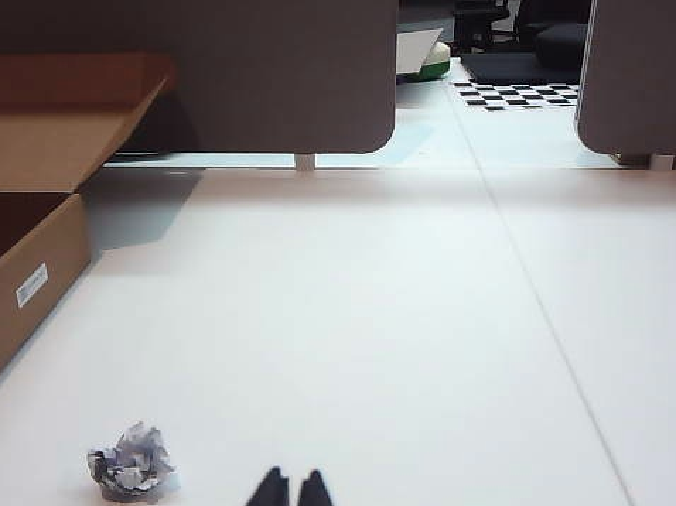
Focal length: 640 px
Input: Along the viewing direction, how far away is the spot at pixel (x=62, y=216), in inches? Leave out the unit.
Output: 19.0
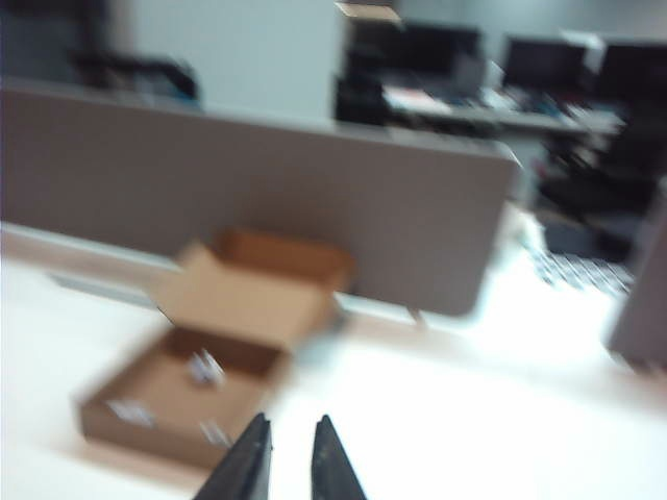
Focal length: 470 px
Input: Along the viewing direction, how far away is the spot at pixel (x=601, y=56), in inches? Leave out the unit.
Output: 133.7
